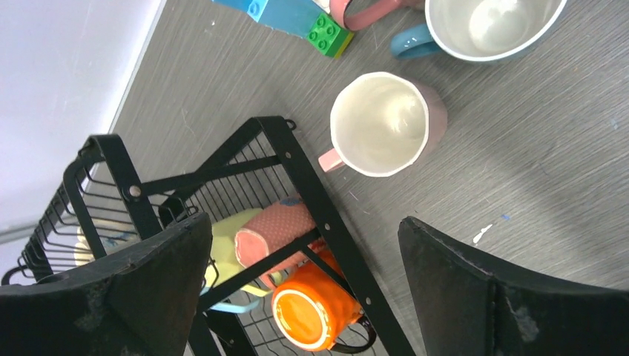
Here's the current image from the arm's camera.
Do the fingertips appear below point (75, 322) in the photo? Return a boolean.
False.
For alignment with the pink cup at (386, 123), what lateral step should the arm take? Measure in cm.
It's 8.6 cm to the right.
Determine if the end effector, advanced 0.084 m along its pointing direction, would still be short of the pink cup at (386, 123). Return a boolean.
true
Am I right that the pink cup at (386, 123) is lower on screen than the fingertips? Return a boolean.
False.
